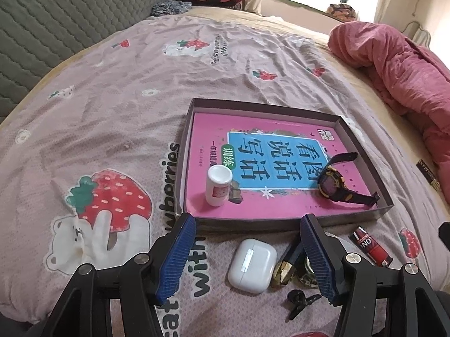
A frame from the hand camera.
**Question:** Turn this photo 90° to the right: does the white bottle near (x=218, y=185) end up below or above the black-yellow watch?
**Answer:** above

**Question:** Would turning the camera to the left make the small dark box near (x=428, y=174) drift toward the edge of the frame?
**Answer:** yes

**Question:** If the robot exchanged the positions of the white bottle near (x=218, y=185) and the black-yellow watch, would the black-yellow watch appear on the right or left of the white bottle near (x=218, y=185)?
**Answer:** left

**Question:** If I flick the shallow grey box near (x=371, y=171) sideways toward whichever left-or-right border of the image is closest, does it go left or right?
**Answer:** right

